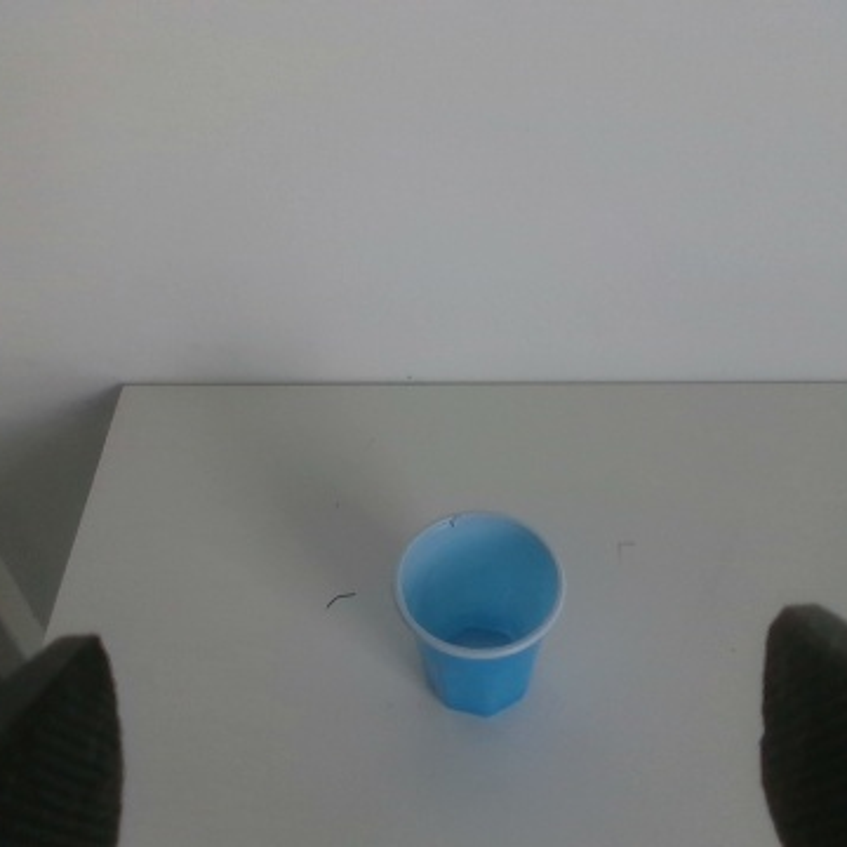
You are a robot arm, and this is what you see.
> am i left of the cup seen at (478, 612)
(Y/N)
Y
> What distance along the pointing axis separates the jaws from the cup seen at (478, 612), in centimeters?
34.0
